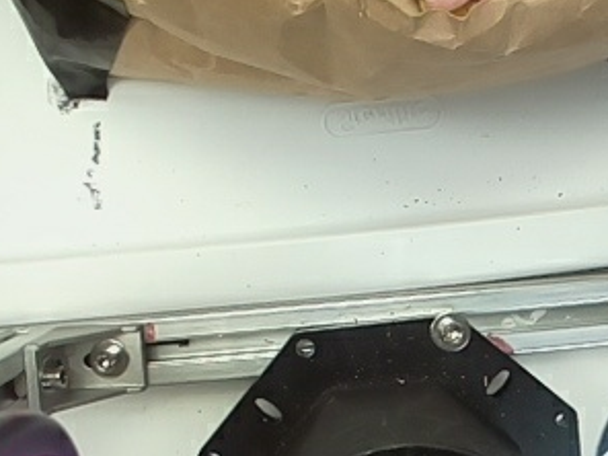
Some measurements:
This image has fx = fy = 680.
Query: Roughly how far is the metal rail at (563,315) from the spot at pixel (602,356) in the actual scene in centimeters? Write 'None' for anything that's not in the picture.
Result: roughly 2.4 cm
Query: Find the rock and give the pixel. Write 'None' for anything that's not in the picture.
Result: None
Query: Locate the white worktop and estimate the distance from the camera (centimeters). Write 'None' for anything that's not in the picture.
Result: (376,179), 28.7 cm
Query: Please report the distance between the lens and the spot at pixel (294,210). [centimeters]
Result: roughly 28.9 cm
